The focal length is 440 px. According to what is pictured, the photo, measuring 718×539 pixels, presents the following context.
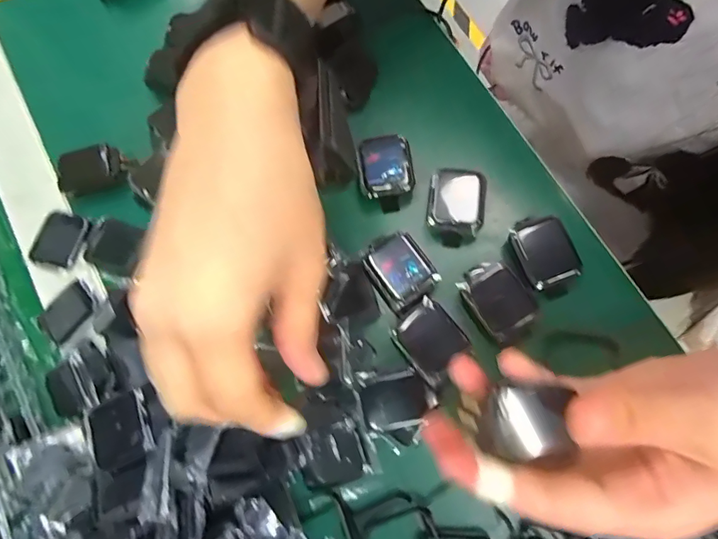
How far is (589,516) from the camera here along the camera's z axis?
152 mm

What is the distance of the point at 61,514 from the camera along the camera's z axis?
0.255 meters

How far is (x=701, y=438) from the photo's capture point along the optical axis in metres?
0.143

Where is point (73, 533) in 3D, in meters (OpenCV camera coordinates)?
(-0.148, 0.139, 0.249)

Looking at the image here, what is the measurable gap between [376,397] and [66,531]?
0.577ft

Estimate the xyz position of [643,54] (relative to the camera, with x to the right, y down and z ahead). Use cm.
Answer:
(14.6, -11.0, 21.4)

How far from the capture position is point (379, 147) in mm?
298

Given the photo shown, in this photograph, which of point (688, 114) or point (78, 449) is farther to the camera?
point (78, 449)

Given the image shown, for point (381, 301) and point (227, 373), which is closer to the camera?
point (227, 373)

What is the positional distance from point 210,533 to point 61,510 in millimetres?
83

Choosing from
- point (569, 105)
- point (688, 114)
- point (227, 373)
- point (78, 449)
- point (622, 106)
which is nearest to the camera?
point (227, 373)

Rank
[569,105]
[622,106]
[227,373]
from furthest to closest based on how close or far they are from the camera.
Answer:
1. [569,105]
2. [622,106]
3. [227,373]

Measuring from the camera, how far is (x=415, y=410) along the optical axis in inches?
10.28

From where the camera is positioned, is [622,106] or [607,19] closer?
[607,19]

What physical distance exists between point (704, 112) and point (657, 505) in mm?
186

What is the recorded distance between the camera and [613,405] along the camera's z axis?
154mm

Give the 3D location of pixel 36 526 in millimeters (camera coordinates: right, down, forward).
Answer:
(-169, 136, 253)

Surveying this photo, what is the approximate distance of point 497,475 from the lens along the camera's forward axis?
0.160 meters

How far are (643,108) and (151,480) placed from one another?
342mm

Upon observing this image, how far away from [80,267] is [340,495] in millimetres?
227

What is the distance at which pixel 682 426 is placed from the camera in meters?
0.146

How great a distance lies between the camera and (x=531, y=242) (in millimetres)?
274

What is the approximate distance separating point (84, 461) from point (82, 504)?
2.3 centimetres
